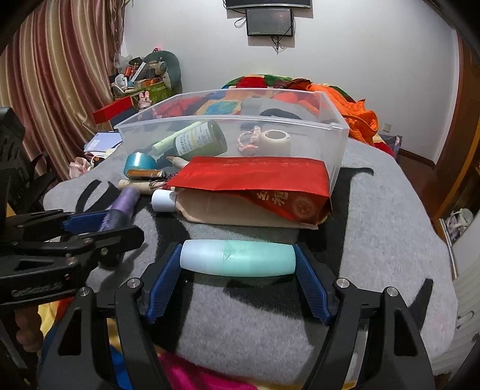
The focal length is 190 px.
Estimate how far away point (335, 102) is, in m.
0.417
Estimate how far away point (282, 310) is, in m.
0.095
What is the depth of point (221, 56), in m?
1.397
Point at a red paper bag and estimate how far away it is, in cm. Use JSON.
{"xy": [255, 180], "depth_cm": 13.0}
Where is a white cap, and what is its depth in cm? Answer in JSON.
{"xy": [163, 201], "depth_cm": 15.4}
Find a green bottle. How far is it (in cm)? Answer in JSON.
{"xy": [201, 141], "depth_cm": 17.0}
